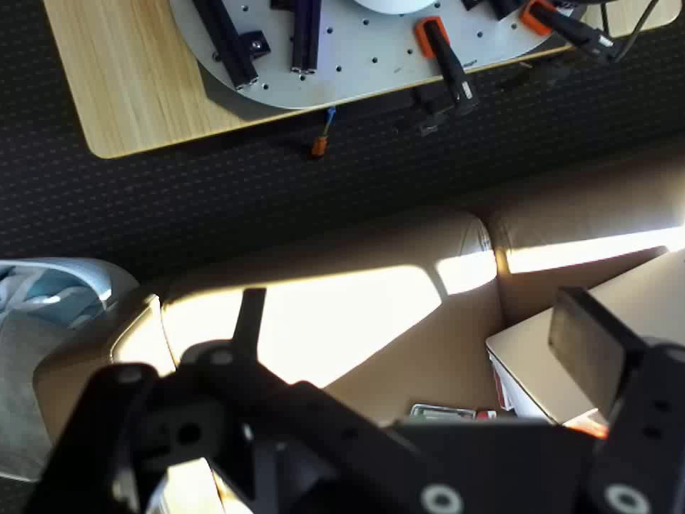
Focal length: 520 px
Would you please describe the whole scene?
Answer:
The camera looks down past dark gripper parts at a brown, leather-like seat with bright sunlight across it, with a box on the right and a grey bag or bin holding bluish material on the left. Above it is a strip of dark carpet and the edge of a light wooden table. On the table is a round metal plate with holes, along with black and orange clamps.
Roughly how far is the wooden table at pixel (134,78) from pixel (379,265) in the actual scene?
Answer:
50.3 cm.
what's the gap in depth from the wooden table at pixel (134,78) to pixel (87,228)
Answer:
71.7 cm.
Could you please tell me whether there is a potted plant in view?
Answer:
No, there is no potted plant in view.
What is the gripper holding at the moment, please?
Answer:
Nothing that can be seen.
